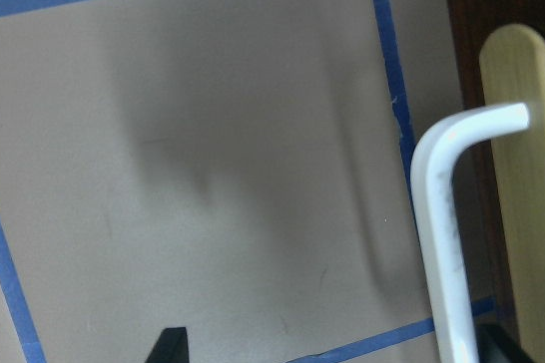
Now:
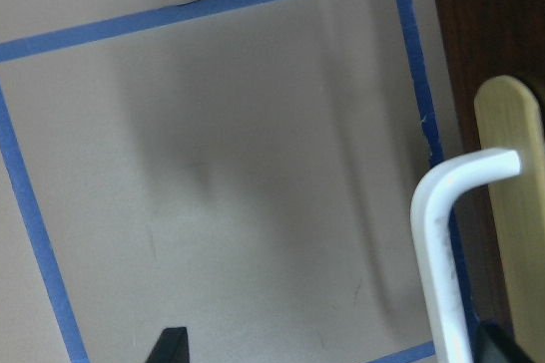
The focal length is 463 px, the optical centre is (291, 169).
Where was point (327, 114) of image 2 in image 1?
[295, 91]
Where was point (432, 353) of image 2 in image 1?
[401, 340]
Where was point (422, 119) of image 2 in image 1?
[393, 100]
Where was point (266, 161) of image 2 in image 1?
[229, 139]
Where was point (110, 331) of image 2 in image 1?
[63, 314]
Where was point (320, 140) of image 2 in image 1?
[287, 118]
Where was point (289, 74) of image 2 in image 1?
[255, 48]
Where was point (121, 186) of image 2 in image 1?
[75, 163]
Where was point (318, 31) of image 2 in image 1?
[286, 4]
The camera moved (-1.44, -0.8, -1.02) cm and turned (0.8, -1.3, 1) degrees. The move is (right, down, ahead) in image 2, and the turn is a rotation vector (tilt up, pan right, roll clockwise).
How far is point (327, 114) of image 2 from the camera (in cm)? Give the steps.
Match in image 1: (295, 91)
Lens distortion: small
With the camera's turn undone = (295, 91) rotated by (-0.8, 1.3, -1) degrees = (304, 97)
Shift in x = 304 - 327 = -23 px
Pixels from centre = 304 - 291 = 13 px
Depth = (focal length * move right - pixels from centre * move ahead) / shift = (463 * (-1.44) - 13 * (-1.02)) / (-23) = (-666.72 - (-13.26)) / (-23) = -653.46 / (-23) = 28.4 cm
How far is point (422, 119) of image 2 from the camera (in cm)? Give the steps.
Match in image 1: (393, 100)
Lens distortion: small
With the camera's turn undone = (393, 100) rotated by (-0.8, 1.3, -1) degrees = (403, 104)
Shift in x = 403 - 422 = -19 px
Pixels from centre = 403 - 291 = 112 px
Depth = (focal length * move right - pixels from centre * move ahead) / shift = (463 * (-1.44) - 112 * (-1.02)) / (-19) = (-666.72 - (-114.24)) / (-19) = -552.48 / (-19) = 29.1 cm
